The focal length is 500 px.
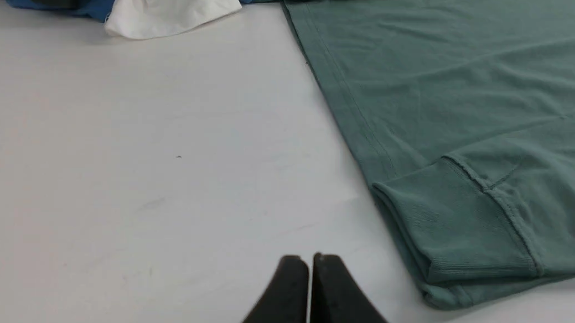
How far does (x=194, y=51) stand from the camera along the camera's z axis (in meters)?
0.499

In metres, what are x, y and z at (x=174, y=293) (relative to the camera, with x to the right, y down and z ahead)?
(-0.062, 0.072, 0.276)

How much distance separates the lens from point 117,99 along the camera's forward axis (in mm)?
444

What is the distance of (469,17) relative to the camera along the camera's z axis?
1.630ft

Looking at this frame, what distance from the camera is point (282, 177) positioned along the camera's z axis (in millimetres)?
340

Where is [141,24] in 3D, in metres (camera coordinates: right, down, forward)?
(-0.154, -0.145, 0.537)

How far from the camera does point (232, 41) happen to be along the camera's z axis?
0.510m

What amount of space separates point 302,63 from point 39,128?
230mm

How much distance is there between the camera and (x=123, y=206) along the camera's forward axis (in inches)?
13.21

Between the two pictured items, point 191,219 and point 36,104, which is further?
point 36,104

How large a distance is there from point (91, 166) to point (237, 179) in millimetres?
113

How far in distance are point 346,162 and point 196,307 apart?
14.1 centimetres

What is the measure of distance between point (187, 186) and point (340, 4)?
1.024ft

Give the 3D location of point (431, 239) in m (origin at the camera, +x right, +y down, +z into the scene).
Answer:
(0.080, 0.043, 0.276)

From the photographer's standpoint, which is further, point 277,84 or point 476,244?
point 277,84

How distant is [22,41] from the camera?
1.841 feet

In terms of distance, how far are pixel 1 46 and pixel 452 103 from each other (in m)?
0.478

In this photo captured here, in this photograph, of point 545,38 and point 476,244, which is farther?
point 545,38

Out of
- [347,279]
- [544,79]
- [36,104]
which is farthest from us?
[36,104]

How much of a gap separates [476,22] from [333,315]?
467mm

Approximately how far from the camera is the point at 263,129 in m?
0.385

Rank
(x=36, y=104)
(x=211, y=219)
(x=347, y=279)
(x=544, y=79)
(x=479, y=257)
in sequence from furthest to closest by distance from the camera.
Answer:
1. (x=36, y=104)
2. (x=544, y=79)
3. (x=211, y=219)
4. (x=479, y=257)
5. (x=347, y=279)

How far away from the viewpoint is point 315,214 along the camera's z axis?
310 millimetres
